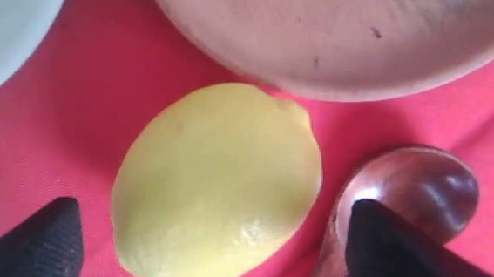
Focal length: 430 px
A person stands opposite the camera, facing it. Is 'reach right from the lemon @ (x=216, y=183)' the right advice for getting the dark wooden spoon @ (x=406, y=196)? no
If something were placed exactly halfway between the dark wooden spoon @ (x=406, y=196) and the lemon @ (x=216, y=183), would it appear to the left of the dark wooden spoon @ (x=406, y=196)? yes
